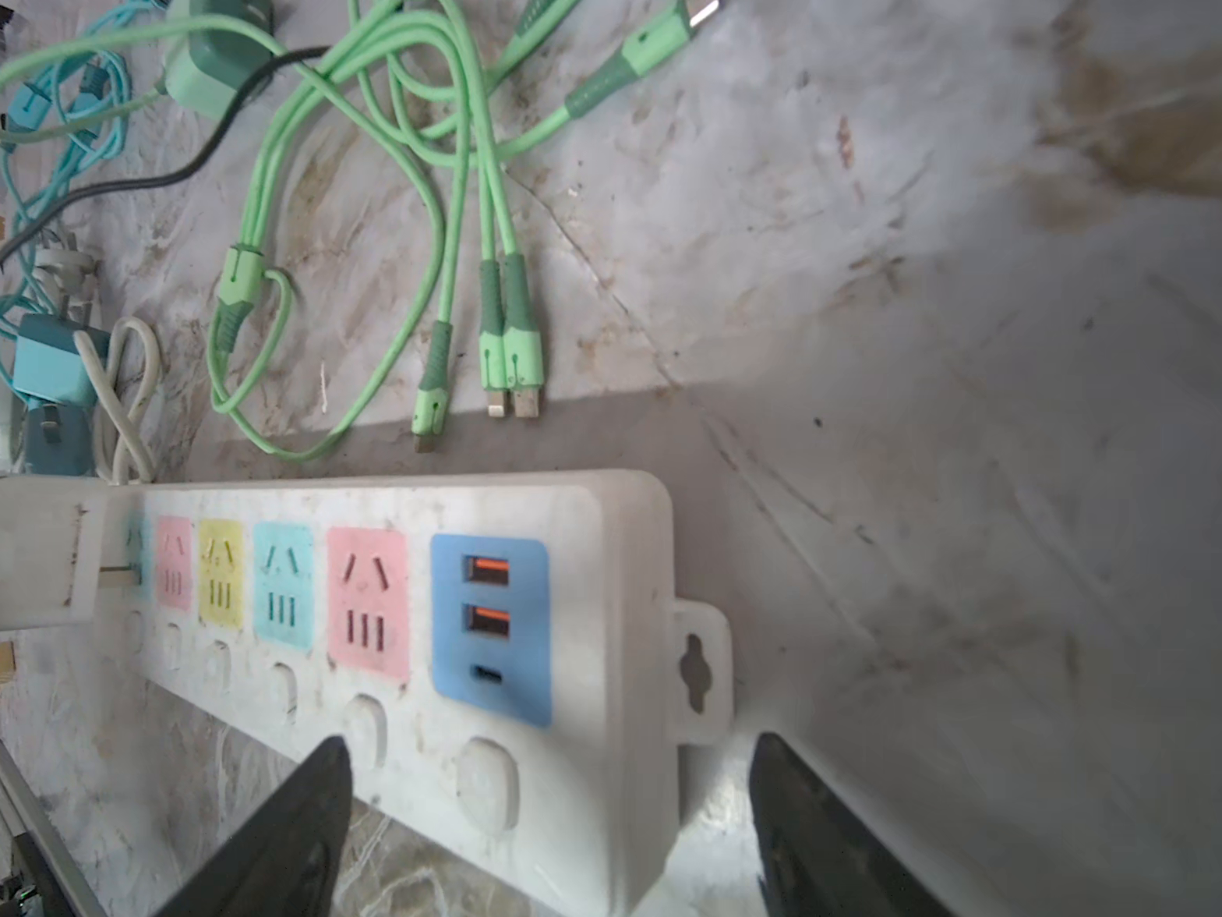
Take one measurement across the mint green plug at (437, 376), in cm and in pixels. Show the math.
Physical span ≈ 3.7 cm
Opposite edges: (423, 451), (447, 323)
Apparent span = sqrt((447 - 423)^2 + (451 - 323)^2) = 130 px
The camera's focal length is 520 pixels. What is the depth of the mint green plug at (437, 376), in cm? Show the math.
Distance = focal length * physical span / apparent span = 520 * 3.7 / 130 = 14.8 cm
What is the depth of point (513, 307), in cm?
13.4
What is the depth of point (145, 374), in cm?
29.4
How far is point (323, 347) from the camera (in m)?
0.201
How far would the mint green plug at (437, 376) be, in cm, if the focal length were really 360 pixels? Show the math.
Distance = focal length * physical span / apparent span = 360 * 3.7 / 130 = 10.2 cm
